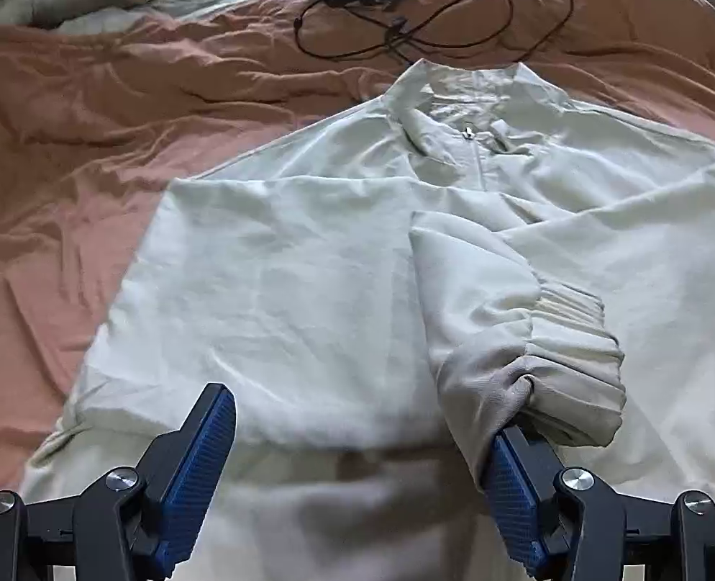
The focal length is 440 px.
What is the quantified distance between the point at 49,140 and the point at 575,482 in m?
0.837

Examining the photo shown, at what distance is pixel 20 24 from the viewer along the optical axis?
22.77 inches

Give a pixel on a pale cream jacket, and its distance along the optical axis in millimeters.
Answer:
[282, 288], 344 millimeters

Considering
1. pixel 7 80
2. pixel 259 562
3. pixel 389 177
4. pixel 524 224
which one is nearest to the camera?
pixel 259 562

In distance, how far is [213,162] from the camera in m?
0.491

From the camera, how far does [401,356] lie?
28.4 centimetres

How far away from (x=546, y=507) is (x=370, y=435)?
0.190 metres

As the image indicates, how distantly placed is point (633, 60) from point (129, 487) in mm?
657

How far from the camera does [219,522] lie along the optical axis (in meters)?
0.237

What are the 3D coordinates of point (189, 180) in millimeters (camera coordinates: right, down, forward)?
(-182, -119, 450)

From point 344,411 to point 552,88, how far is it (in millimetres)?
393

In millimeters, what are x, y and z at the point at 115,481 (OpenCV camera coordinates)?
(-47, 38, 73)

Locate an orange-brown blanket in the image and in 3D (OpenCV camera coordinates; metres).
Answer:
(67,158), at (-0.473, -0.216, 0.595)

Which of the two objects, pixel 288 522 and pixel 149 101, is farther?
pixel 149 101

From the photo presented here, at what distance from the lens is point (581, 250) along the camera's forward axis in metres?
0.307

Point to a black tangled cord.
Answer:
[397,37]

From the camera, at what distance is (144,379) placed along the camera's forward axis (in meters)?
0.303

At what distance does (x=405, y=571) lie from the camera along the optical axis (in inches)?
7.96

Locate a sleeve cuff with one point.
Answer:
[562,360]

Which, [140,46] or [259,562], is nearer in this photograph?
[259,562]

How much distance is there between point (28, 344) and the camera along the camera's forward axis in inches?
14.55
